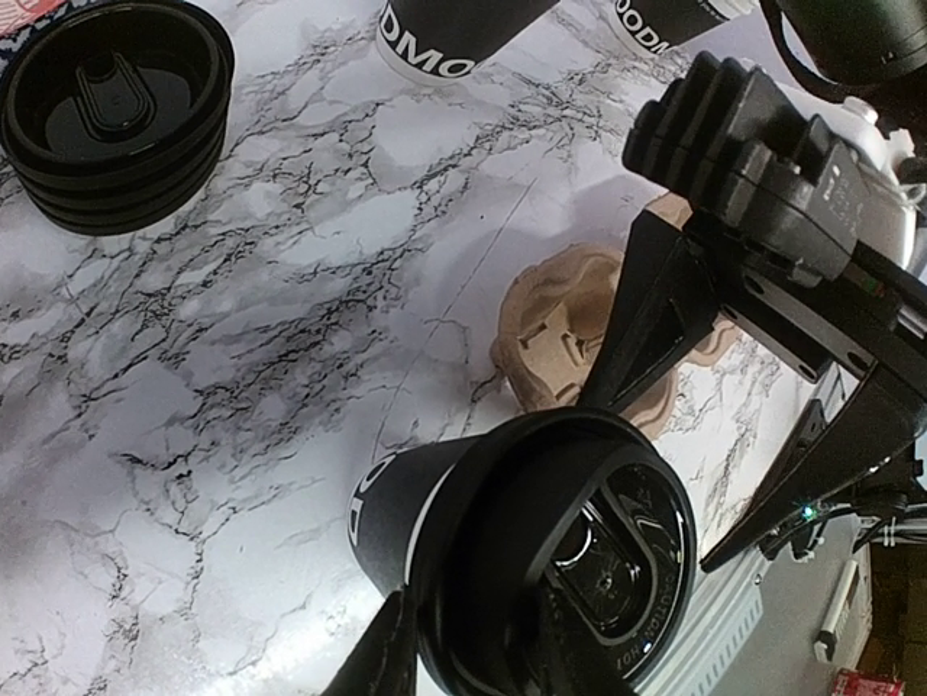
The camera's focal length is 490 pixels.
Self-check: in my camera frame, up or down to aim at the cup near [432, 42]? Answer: up
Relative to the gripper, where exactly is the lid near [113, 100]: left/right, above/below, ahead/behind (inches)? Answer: 5.2 inches to the left, 4.7 inches up and 3.7 inches forward
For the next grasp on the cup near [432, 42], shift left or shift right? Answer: left
